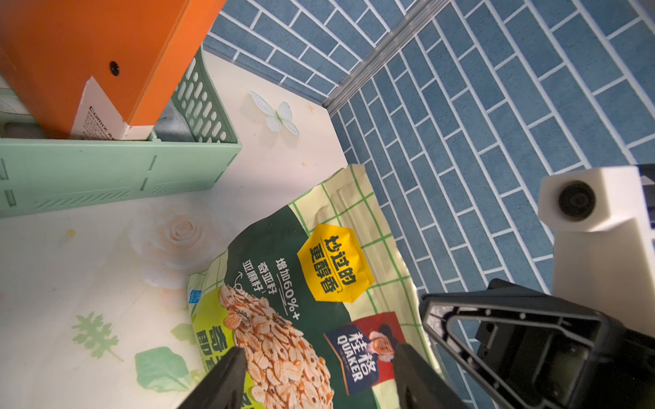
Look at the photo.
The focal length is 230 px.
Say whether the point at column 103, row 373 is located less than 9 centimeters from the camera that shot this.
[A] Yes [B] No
[B] No

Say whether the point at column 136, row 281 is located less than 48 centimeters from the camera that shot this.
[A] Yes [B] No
[A] Yes

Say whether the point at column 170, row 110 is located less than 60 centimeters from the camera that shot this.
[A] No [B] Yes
[B] Yes

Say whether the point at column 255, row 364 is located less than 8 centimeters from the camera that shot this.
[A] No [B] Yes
[A] No

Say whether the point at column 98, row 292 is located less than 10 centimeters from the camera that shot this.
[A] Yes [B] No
[B] No

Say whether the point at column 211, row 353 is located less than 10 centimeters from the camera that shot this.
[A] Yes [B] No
[B] No

